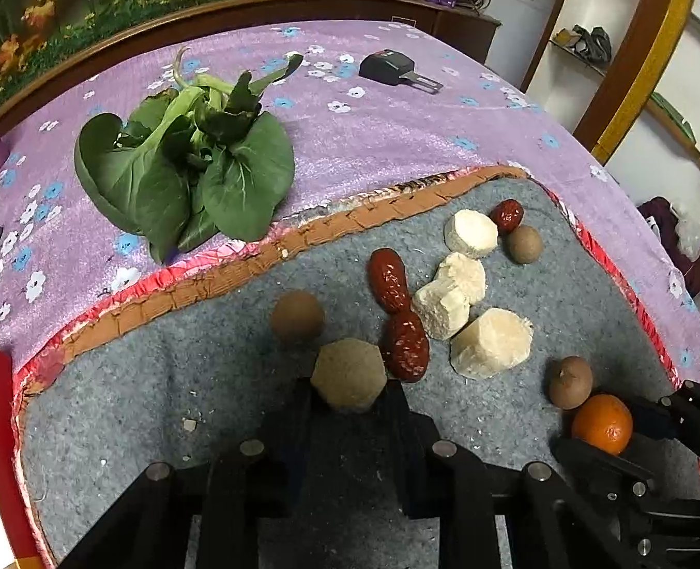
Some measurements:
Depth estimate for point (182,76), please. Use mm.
278
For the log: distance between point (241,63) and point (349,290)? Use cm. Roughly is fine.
33
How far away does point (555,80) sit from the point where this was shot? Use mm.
888
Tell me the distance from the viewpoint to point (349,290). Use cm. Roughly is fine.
14
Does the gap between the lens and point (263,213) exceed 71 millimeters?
Yep.
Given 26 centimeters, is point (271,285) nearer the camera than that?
Yep.
